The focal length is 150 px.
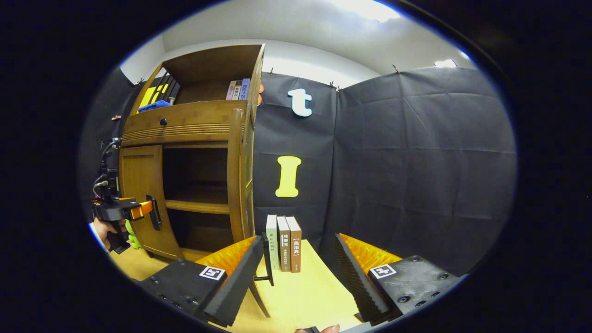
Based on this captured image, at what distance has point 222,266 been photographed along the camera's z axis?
0.257 ft

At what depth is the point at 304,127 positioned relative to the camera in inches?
44.09

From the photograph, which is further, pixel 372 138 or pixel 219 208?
pixel 372 138

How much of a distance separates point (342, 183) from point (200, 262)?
1.12 metres

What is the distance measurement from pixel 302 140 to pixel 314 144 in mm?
108

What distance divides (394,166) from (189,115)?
1005mm

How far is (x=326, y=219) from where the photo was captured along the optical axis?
1213 mm

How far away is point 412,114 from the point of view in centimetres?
61.5

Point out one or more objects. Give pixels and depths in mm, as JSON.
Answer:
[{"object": "standing books", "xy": [283, 243], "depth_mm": 524}]

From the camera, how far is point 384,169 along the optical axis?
0.79 meters

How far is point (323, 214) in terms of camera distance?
1223 mm

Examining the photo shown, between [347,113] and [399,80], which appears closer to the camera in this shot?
[399,80]

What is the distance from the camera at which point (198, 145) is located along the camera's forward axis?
378 mm

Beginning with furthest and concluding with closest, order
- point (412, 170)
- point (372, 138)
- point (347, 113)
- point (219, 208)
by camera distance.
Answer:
point (347, 113), point (372, 138), point (412, 170), point (219, 208)

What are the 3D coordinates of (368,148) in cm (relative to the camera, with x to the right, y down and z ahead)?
(48.3, -16.6, 91.6)

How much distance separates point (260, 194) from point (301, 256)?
557 millimetres

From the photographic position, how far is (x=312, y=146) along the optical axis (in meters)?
1.15

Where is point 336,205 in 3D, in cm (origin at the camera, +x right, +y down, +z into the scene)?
(31.9, 32.2, 113.2)
